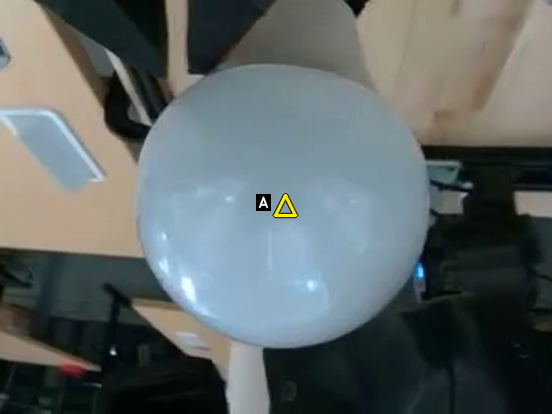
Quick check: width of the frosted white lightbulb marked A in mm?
approximately 57 millimetres
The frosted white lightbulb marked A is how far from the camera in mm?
approximately 86 millimetres
